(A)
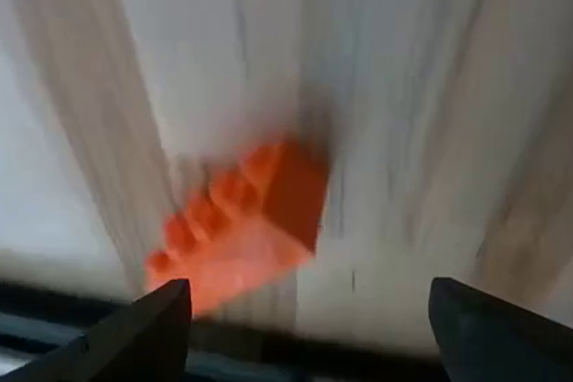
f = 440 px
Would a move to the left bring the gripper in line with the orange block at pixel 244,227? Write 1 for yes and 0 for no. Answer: 1
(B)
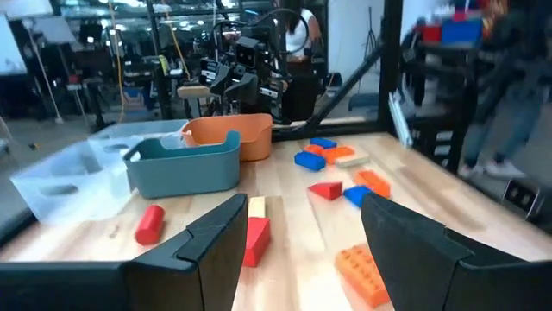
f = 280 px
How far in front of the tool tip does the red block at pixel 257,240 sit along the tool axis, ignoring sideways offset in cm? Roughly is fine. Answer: 19
